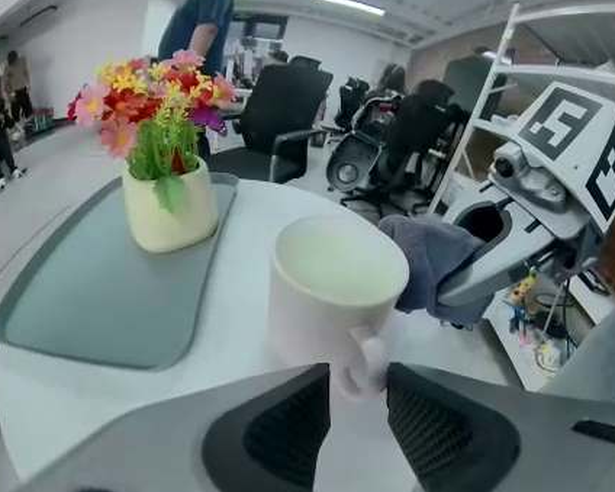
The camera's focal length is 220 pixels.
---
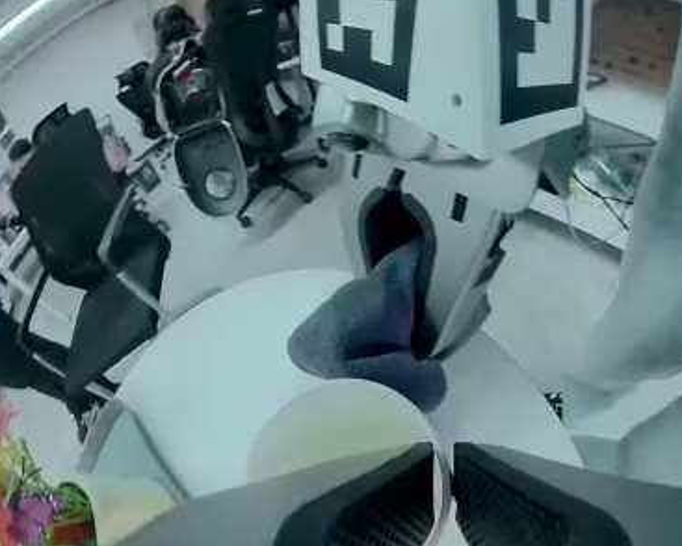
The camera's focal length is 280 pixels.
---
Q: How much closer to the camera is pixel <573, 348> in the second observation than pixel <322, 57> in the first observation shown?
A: 8.5 ft.
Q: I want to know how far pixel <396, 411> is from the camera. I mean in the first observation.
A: About 0.3 ft.
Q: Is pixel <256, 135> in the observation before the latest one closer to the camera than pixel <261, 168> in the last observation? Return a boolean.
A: True
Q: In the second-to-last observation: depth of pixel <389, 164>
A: About 4.8 ft.
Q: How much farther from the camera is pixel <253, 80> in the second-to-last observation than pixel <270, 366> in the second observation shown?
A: 6.7 ft.
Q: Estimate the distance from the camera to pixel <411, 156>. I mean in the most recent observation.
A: About 0.3 ft.
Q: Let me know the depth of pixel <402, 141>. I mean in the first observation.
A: About 4.4 ft.
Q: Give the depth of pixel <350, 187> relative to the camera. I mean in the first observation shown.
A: About 5.3 ft.
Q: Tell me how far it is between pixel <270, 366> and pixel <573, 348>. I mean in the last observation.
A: About 3.3 ft.
